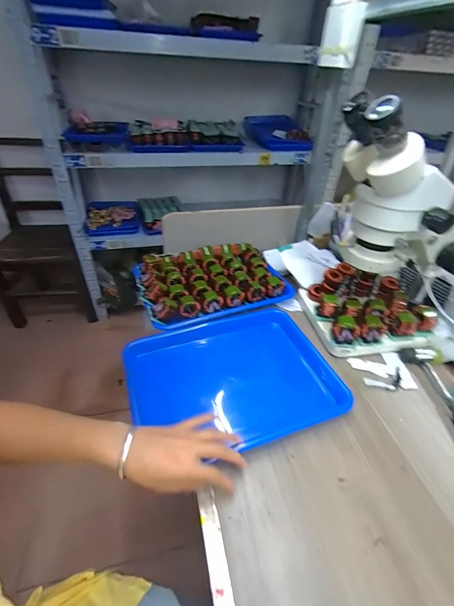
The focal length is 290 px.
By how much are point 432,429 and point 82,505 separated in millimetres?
1151

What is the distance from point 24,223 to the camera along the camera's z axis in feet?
5.773

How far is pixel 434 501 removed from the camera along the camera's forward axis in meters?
0.388

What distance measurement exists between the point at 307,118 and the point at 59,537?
2103mm

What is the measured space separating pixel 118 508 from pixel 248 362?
0.880 meters

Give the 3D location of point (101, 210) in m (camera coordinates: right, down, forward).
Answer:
(-0.690, -0.510, 1.610)

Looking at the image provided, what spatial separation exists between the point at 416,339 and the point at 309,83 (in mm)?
1417

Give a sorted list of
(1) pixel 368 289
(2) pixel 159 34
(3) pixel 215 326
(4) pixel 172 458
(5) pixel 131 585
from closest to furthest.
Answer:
(4) pixel 172 458
(5) pixel 131 585
(3) pixel 215 326
(1) pixel 368 289
(2) pixel 159 34

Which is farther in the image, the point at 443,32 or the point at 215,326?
the point at 443,32

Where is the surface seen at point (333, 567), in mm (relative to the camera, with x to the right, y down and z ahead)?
(120, 297, 329)

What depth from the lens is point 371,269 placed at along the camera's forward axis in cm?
50.4

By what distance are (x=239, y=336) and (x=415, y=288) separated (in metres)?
0.404

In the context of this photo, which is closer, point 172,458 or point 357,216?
point 172,458

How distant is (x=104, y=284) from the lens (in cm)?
160.2

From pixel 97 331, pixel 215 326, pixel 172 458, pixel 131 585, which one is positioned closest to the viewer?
pixel 172 458

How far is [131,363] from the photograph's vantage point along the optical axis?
528 millimetres

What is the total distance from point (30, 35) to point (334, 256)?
1.250 metres

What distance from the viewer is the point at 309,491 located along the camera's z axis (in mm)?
390

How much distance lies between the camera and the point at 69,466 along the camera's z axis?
43.95 inches

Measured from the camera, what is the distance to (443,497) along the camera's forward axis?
0.392m

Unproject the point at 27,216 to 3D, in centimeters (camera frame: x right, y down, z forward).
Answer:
(-118.6, -51.3, 174.1)

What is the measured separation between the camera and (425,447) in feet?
1.438

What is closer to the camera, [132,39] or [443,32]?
[132,39]
